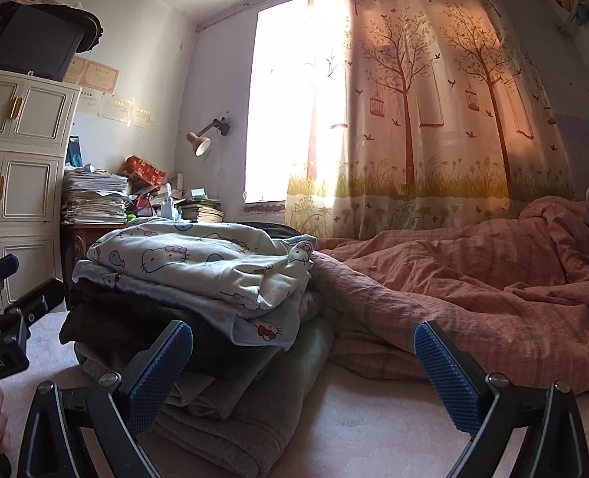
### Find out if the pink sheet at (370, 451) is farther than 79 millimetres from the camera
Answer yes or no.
yes

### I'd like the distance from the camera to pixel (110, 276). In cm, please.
22.4

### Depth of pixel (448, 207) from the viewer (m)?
1.018

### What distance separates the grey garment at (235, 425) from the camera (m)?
0.163

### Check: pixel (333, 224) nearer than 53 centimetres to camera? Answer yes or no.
no

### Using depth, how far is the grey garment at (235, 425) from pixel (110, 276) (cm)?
18.8

